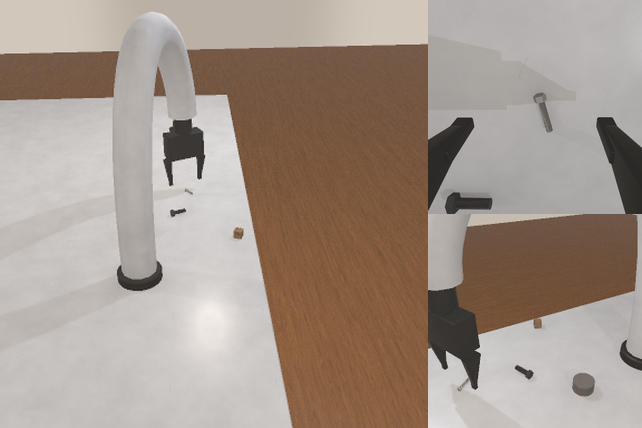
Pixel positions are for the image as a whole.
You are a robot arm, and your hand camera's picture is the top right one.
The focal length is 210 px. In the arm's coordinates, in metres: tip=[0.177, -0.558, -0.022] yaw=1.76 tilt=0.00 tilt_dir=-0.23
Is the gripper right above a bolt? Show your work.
Bolt: at (543, 110)
Spot straight below the gripper: (538, 100)
Error right in the picture ≈ 0.004 m
Error up in the picture ≈ -0.005 m
Picture right, in the arm's axes = (cos(yaw), sin(yaw)) = (cos(1.76), sin(1.76)) = (-0.188, 0.982)
Picture up, in the arm's axes = (-sin(yaw), cos(yaw)) = (-0.982, -0.188)
Move = error right × picture right + error up × picture up = 0.004 × (-0.188, 0.982) + (-0.005) × (-0.982, -0.188) = (0.004, 0.005) m
Goal = tip + move = (0.177, -0.558) + (0.004, 0.005) = (0.181, -0.553) m
Distance to move = √(0.004² + 0.005²) = 0.006 m
Lined up (within 0.02 m)? 0.006 < 0.02, so yes
